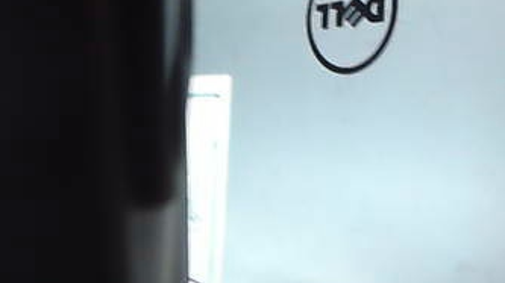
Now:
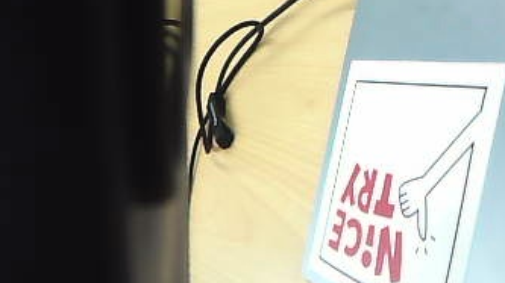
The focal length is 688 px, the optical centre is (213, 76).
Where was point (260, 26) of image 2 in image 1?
hidden
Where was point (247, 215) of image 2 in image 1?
hidden
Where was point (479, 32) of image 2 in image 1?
[211, 53]
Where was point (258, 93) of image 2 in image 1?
hidden
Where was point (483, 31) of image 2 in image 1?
[213, 52]
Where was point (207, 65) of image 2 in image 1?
hidden
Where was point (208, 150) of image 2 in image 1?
hidden
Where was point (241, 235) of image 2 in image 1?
hidden
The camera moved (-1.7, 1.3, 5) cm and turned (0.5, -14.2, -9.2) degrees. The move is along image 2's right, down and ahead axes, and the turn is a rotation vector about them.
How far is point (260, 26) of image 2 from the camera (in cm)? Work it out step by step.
In image 1: hidden, so can't triangulate
Estimated depth ≈ 42.0 cm
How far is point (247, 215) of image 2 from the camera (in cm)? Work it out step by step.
In image 1: hidden, so can't triangulate
Estimated depth ≈ 40.6 cm
